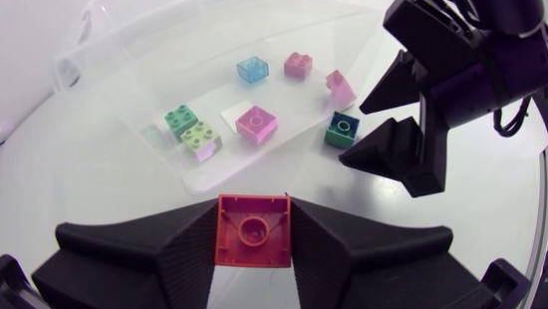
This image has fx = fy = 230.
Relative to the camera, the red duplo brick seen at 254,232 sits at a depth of 10.1cm.
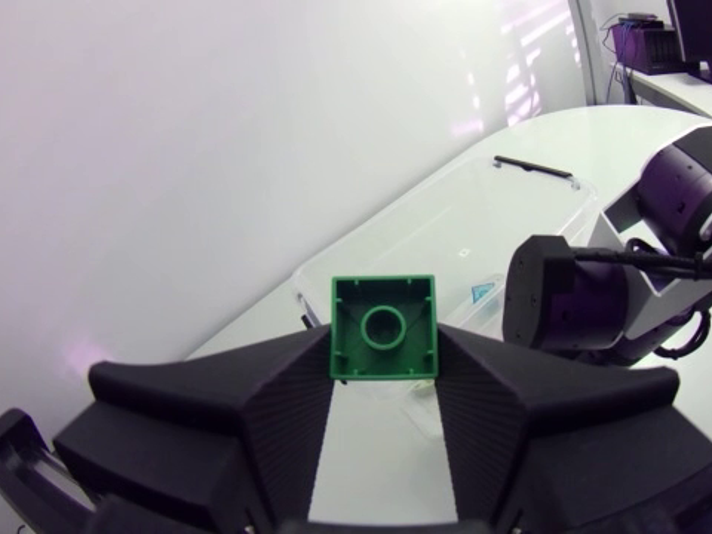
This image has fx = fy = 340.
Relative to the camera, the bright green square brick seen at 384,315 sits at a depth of 10.5cm.
